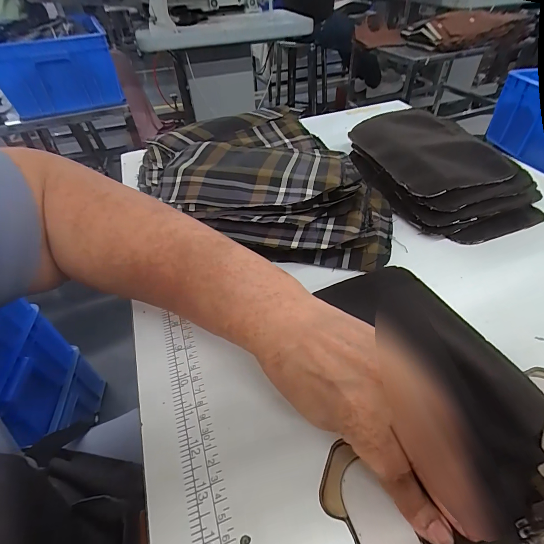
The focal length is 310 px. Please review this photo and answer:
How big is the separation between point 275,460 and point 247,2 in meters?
1.956

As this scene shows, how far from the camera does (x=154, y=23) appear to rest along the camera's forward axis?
126.6 cm

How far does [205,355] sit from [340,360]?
12.3 cm

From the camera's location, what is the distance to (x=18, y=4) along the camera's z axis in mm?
1315

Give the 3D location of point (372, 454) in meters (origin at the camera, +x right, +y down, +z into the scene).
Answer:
(0.051, 0.092, 0.157)

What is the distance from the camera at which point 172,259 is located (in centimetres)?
21.2

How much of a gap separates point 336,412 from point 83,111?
4.153 ft

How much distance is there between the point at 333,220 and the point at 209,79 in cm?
176.2

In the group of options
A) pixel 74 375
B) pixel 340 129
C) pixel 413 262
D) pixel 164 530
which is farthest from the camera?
pixel 74 375

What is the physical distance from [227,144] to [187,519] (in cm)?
37.4

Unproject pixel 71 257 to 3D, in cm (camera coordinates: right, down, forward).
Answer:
(-14.7, -1.0, 23.4)

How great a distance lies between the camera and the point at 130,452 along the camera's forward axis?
364 mm

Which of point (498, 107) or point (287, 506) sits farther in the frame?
point (498, 107)

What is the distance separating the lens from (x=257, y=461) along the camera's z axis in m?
0.196

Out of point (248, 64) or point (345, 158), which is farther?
point (248, 64)

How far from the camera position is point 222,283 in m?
0.206

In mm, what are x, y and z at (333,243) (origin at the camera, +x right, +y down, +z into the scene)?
(58, -27, 290)

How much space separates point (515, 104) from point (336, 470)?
1260 mm

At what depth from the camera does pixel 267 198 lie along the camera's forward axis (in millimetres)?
318

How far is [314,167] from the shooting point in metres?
0.361

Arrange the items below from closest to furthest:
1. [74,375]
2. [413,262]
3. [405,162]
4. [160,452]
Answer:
1. [160,452]
2. [413,262]
3. [405,162]
4. [74,375]

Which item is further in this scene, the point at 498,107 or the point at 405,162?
the point at 498,107

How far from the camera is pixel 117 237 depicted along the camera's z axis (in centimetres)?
21.9
